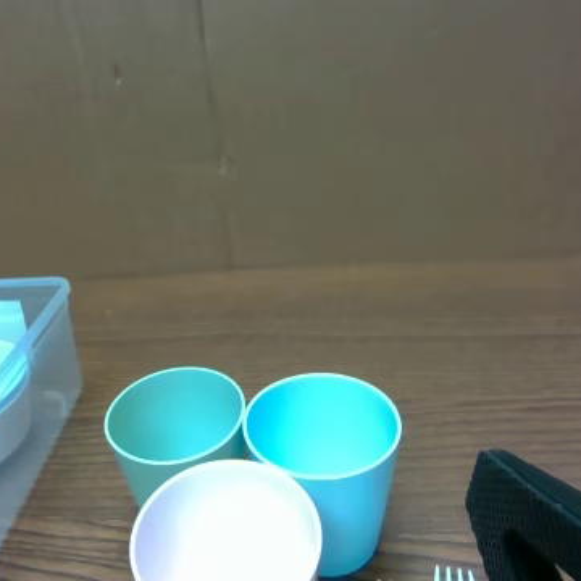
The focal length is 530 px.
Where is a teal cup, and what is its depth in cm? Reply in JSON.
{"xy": [323, 420], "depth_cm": 29.5}
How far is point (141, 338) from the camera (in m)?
0.52
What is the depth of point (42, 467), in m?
0.37
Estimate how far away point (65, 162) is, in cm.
61.0
